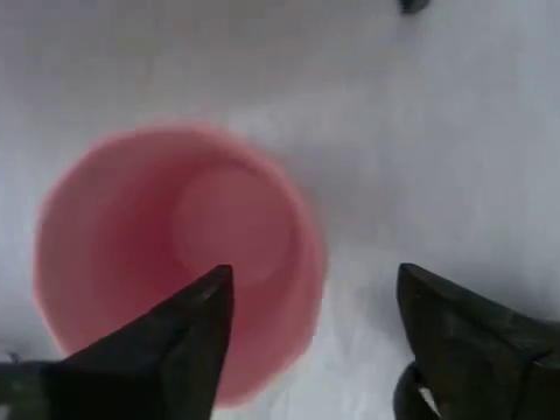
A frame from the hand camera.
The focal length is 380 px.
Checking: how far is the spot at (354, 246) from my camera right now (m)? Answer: 0.198 m or so.
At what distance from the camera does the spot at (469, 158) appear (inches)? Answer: 7.4 in.
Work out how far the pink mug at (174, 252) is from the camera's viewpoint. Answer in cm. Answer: 20.1 cm, roughly.
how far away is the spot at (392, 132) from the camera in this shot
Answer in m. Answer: I'd say 0.190 m.
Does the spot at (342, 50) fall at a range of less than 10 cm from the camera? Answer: no
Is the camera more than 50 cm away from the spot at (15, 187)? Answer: no
